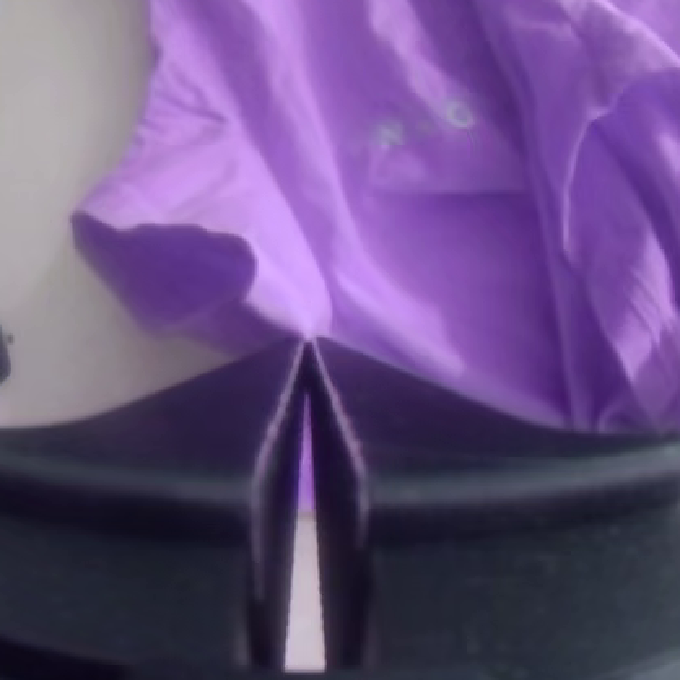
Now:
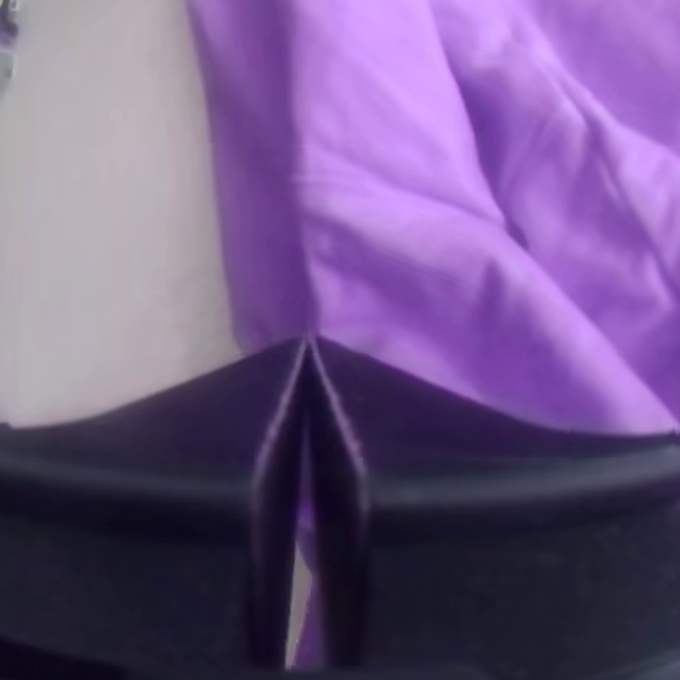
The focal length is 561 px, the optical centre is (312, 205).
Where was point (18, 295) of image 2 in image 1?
[13, 188]
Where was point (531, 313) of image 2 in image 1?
[544, 37]
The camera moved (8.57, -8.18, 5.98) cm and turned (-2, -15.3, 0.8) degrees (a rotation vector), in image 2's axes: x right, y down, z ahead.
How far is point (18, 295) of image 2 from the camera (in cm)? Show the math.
Match in image 1: (13, 188)
Lens distortion: too large to triangulate
Depth ~ 33.0 cm
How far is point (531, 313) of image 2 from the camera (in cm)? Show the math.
Match in image 1: (544, 37)
Lens distortion: too large to triangulate
Depth ~ 8.5 cm
